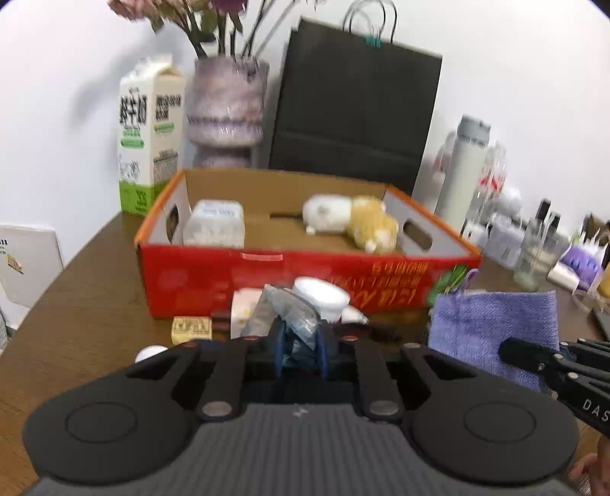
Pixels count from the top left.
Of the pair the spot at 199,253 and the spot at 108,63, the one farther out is the spot at 108,63.
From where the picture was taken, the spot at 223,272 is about 0.201 m away.
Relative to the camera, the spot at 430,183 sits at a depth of 0.603 m.
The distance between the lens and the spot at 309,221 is 0.395 m.
